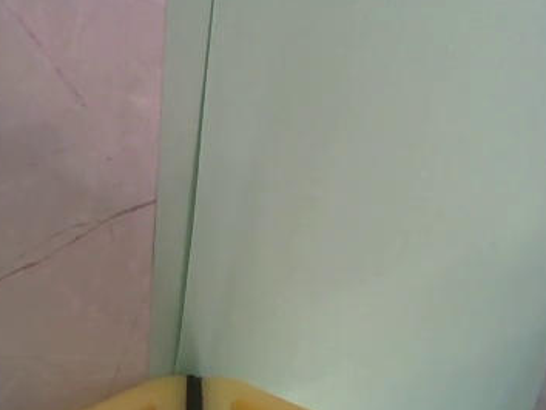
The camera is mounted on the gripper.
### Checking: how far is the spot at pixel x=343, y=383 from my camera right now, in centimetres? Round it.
Approximately 11 cm

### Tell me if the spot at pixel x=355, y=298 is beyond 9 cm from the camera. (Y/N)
Y

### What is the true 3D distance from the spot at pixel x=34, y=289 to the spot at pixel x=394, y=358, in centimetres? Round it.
Approximately 7 cm

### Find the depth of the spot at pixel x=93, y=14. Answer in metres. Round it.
Approximately 0.07 m

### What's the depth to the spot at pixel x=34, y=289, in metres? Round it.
Approximately 0.07 m

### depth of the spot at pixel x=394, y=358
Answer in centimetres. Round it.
Approximately 12 cm

